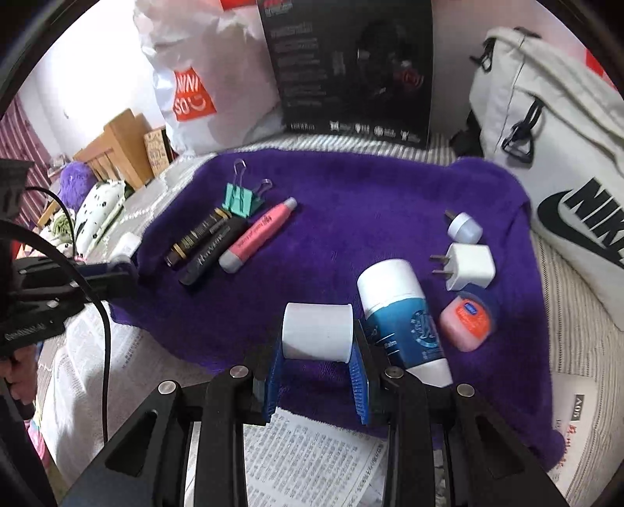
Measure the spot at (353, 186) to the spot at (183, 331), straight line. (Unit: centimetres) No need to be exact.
20
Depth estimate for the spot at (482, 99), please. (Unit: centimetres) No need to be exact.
17
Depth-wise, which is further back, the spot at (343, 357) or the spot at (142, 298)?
spot at (142, 298)
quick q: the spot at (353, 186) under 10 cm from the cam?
No.
